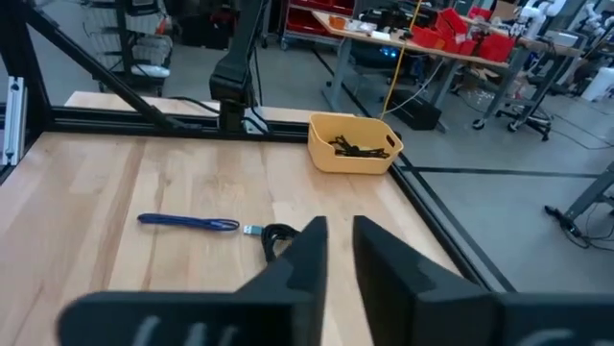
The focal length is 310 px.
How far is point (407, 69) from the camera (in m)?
3.996
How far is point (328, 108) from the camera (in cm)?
298.5
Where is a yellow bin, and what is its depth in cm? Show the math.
Pixel: (367, 133)
Endpoints: (308, 142), (402, 145)
Size in the image = √((402 - 308)² + (145 - 142)²) = 94 px
Physical size ≈ 21.3 cm
Depth = focal length · physical size / size in the image = 310 · 21.3 / 94 = 70.2 cm
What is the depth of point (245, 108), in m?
0.676
